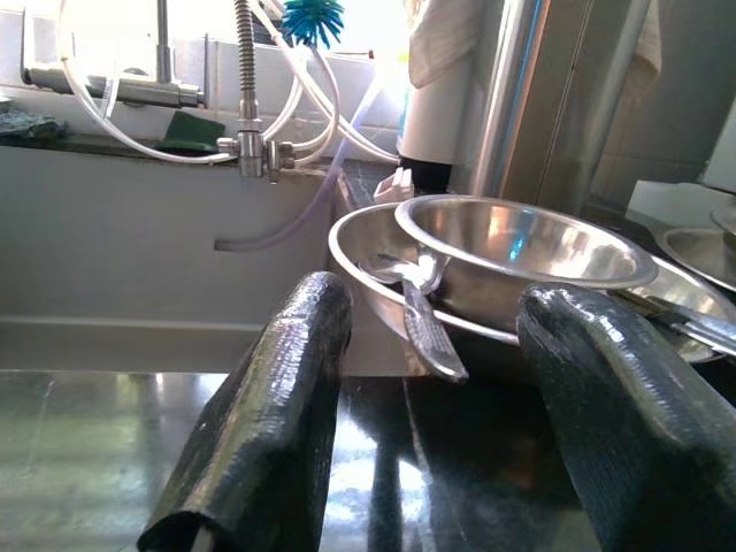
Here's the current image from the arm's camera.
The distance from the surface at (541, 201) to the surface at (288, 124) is 32.3 cm.
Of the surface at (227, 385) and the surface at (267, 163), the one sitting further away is the surface at (267, 163).
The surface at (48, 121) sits 51.4 cm from the camera.
